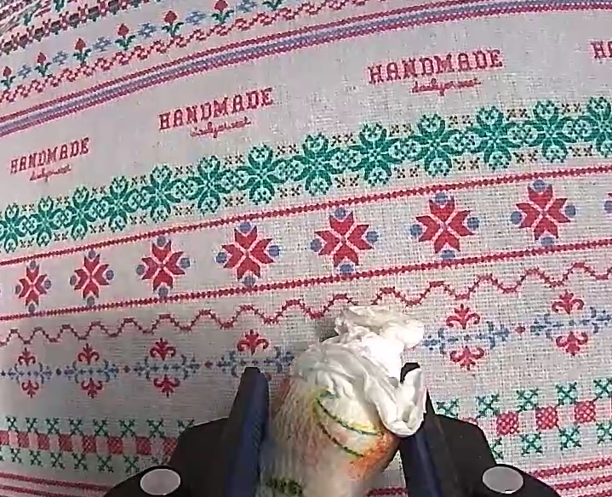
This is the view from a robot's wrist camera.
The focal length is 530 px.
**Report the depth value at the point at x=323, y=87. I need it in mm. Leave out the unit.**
156

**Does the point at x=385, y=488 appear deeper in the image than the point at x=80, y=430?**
no

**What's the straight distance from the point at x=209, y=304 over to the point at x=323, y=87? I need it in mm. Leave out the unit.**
74

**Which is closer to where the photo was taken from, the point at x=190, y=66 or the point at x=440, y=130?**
point at x=440, y=130

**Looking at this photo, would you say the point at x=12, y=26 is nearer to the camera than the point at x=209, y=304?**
no

